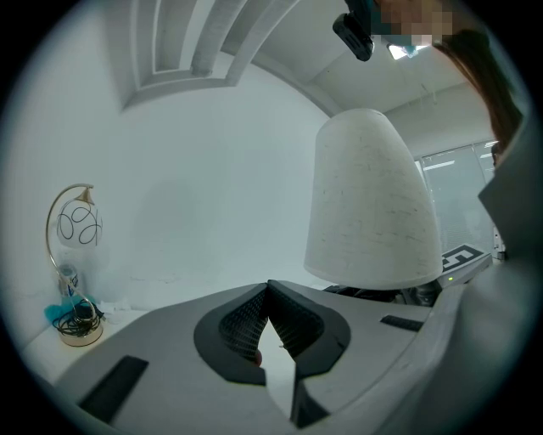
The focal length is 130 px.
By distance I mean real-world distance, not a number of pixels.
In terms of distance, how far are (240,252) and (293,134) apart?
0.860 m

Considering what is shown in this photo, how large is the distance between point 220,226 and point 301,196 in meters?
0.529

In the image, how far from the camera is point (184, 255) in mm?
445

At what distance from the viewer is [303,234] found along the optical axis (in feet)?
2.609

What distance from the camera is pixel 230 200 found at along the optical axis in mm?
561

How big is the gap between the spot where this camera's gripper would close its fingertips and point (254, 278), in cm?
55.3

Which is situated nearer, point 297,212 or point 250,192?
point 250,192

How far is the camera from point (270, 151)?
27.42 inches

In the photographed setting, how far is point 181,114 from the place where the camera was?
0.434m

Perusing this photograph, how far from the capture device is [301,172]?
0.829 meters

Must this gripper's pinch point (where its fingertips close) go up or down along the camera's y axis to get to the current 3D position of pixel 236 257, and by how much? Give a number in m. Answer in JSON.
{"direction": "down", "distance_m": 0.127}

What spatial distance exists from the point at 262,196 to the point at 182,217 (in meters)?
0.381

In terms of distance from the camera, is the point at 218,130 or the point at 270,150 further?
the point at 270,150

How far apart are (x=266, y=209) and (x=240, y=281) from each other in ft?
1.243

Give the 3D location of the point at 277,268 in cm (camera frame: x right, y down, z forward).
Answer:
(2.8, 27.6, 66.8)

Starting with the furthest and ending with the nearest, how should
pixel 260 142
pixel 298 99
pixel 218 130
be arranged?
pixel 298 99 → pixel 260 142 → pixel 218 130

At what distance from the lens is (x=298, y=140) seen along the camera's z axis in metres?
0.842

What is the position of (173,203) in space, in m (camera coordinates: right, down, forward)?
(-0.388, -0.058, 0.433)

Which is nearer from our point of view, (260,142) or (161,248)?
(161,248)

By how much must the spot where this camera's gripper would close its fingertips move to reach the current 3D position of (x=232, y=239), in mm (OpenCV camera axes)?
(-186, 41, 444)

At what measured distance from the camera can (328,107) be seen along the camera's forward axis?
155.7 centimetres

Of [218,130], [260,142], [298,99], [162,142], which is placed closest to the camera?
[162,142]

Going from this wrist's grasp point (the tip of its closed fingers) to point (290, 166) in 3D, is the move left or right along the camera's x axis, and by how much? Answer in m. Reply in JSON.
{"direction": "right", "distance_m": 0.111}

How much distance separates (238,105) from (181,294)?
100.8 centimetres

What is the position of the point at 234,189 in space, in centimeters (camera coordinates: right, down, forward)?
(-17.3, -13.5, 57.4)

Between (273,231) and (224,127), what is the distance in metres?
0.606

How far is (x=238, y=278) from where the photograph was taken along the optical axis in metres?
0.556
